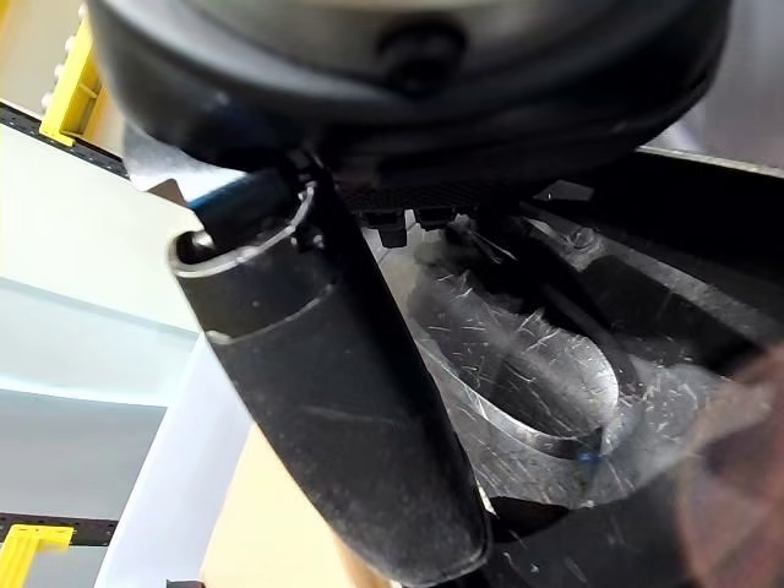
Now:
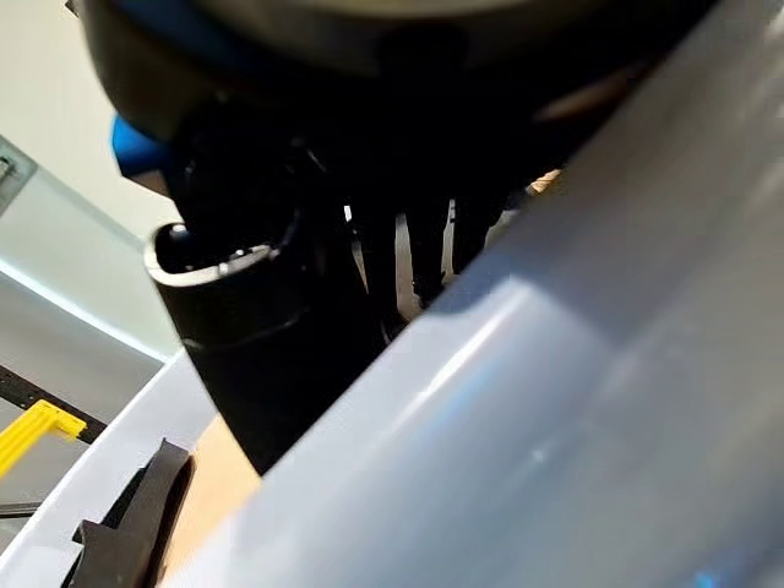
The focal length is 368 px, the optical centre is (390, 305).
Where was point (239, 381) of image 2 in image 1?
on the gripper
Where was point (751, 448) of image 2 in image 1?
out of view
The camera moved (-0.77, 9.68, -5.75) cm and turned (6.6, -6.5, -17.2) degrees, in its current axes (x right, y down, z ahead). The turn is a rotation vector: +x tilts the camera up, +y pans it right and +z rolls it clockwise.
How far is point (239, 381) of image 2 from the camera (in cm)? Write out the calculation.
Match in image 1: it moves with the camera, so can't triangulate
Estimated depth ~ 6.6 cm
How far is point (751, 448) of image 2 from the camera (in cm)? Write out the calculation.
Match in image 1: out of view, so can't triangulate
Estimated depth ~ 3.9 cm
